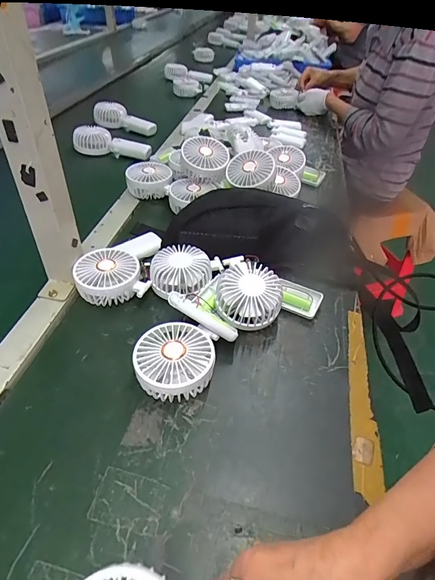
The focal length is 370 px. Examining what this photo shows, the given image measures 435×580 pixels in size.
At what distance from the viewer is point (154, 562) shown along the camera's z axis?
0.980 feet

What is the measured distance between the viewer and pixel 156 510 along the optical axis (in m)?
0.327

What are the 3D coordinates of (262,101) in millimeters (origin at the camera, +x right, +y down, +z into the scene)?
(142, -597, 1167)

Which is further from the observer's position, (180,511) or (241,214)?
(241,214)

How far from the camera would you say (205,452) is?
0.366 m

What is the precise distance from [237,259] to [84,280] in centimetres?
20.5

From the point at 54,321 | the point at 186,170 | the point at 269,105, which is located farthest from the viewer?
the point at 269,105

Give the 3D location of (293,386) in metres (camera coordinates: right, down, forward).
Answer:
(0.087, 0.111, 0.424)

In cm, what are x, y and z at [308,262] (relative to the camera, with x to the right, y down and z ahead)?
(14.1, -4.3, 57.3)

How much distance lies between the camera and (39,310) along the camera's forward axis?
0.483 m

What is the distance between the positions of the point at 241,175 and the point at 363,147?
22.31 inches

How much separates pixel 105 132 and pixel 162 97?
537mm

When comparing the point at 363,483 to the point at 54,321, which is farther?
the point at 54,321

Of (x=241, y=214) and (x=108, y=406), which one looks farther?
(x=241, y=214)

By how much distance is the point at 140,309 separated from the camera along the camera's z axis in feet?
1.667

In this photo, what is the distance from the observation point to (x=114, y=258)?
521 millimetres

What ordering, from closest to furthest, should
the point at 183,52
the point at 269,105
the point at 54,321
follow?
the point at 54,321 < the point at 269,105 < the point at 183,52

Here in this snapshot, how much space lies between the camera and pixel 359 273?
0.577 m

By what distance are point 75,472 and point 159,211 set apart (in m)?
0.461

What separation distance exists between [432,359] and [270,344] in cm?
107.4

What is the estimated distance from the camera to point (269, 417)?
0.395m

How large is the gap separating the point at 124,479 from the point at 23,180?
0.337m

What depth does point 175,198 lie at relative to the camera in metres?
0.645
